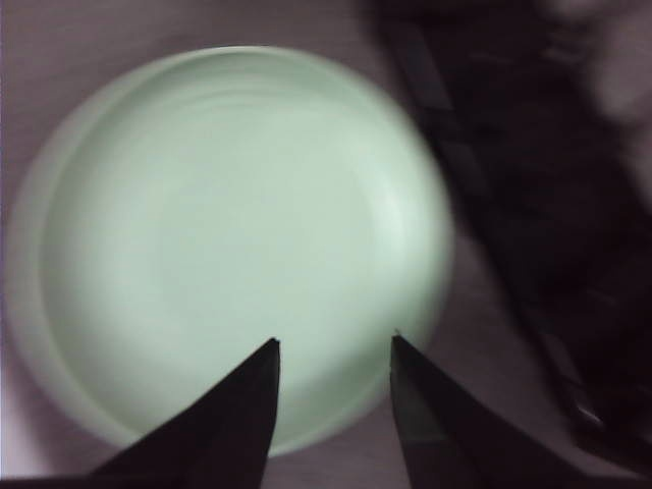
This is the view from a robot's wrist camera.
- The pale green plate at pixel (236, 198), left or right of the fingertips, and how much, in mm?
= left: 56
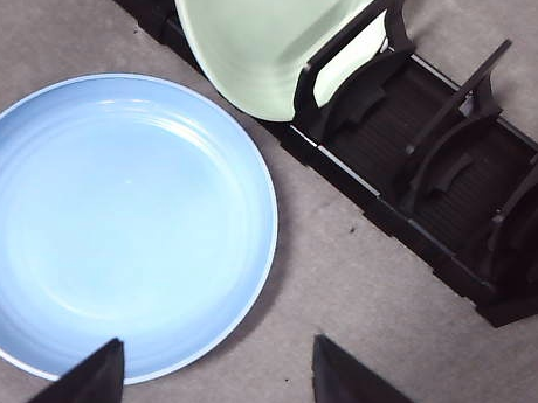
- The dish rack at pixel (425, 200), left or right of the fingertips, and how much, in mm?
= right: 134
